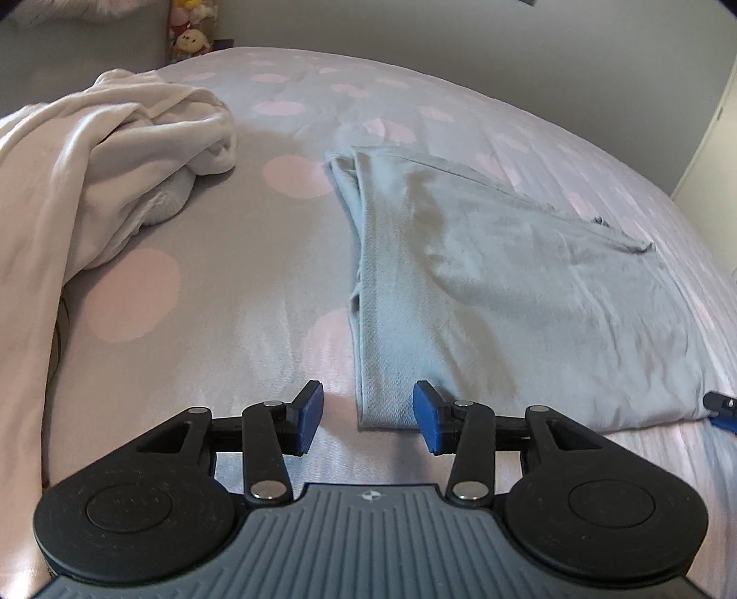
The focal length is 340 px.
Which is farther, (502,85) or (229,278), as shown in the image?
(502,85)

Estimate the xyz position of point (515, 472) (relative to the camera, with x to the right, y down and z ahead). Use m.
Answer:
(0.074, 0.084, 0.149)

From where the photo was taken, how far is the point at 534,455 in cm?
7.4

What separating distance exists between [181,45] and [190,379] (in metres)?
1.975

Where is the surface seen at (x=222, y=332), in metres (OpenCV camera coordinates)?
(-0.080, 0.014, 0.174)

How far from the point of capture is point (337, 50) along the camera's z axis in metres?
1.419

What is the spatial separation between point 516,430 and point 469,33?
1.896 metres

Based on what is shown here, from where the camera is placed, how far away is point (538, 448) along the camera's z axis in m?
0.072

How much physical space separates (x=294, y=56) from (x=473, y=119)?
0.520m

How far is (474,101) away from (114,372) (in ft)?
3.008

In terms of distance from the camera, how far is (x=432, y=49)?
1362 millimetres

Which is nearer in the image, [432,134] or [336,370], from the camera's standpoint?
[336,370]

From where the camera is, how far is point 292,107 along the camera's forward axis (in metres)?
0.403

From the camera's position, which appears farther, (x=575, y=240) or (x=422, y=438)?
(x=575, y=240)

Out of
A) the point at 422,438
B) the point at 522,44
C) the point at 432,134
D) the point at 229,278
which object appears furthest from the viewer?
the point at 522,44

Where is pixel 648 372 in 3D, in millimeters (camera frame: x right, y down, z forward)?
(250, 58, 228)

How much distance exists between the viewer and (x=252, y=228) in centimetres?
23.1

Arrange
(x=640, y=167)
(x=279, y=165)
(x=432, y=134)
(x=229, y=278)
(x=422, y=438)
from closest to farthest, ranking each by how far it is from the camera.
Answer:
(x=422, y=438), (x=229, y=278), (x=279, y=165), (x=432, y=134), (x=640, y=167)

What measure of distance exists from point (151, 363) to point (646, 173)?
2551 millimetres

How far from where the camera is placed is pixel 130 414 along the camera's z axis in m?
0.131

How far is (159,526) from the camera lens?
43 millimetres

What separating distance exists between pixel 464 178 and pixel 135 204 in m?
0.305

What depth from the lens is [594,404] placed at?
0.192 meters
